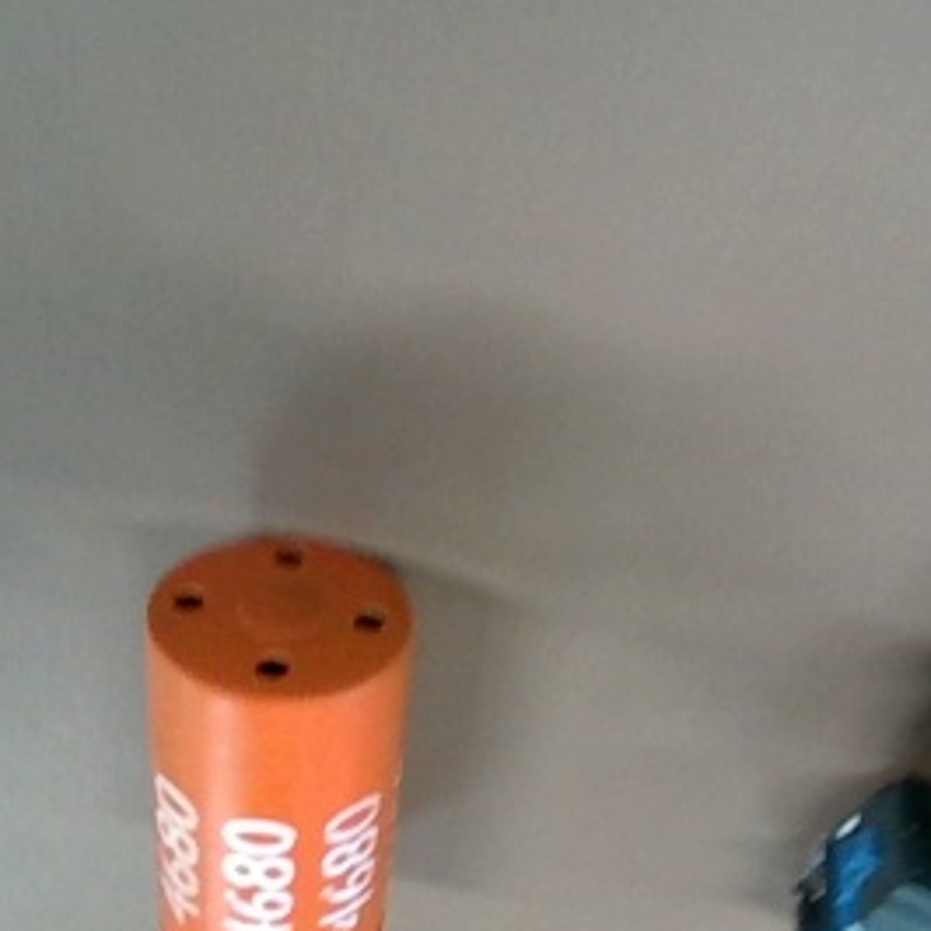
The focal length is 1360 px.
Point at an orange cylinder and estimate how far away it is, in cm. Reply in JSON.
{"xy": [274, 768], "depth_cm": 23.0}
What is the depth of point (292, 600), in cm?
23.9
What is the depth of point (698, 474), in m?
0.232
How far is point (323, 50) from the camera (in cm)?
19.7
